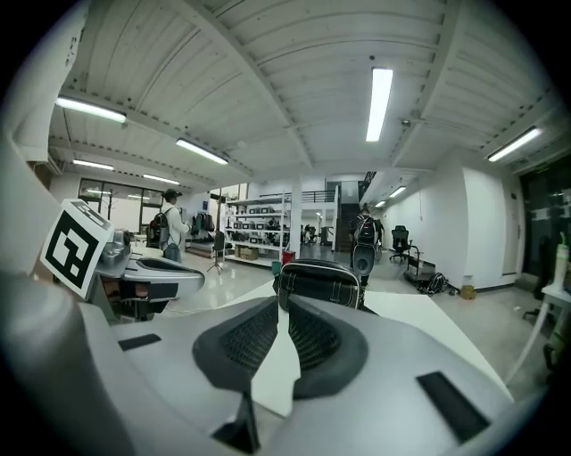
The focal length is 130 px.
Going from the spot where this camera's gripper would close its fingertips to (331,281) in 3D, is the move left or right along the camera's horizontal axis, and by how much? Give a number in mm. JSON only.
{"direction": "right", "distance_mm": 128}

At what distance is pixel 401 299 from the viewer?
0.446 m

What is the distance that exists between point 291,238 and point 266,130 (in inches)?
94.07

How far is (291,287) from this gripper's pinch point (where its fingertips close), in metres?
0.296

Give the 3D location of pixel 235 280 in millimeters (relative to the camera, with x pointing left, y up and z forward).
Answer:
(974, -986, 2486)

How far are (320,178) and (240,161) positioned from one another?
3201mm

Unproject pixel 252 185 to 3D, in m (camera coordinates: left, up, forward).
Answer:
(1.368, 1.885, 5.291)

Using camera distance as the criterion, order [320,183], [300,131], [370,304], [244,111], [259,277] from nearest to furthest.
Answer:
[370,304] < [244,111] < [300,131] < [259,277] < [320,183]

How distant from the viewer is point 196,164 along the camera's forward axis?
3.066 metres

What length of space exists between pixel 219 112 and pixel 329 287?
2544mm

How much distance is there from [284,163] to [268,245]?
213.7 cm

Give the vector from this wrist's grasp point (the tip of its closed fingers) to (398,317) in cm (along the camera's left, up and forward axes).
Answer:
(-40.0, -24.8, 22.9)

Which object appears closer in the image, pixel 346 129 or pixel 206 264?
pixel 346 129

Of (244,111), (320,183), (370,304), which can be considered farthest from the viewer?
(320,183)

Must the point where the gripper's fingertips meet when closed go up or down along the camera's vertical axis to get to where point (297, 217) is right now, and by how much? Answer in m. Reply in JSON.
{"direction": "up", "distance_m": 0.387}

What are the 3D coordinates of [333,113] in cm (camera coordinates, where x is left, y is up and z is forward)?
(-69.7, 171.7, 152.2)

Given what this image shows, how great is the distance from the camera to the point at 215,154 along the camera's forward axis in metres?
2.242

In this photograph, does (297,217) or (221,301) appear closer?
(221,301)

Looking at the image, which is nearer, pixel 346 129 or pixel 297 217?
pixel 346 129

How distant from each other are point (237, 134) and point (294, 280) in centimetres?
273.7

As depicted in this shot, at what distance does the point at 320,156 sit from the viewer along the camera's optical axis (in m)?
2.761

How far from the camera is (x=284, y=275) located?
39.8cm

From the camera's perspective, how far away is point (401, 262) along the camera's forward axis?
3.206 m

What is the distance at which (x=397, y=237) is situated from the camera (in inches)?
120.26

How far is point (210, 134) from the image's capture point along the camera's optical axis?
1994 millimetres

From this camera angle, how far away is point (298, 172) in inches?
127.20

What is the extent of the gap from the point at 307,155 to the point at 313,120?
921 millimetres
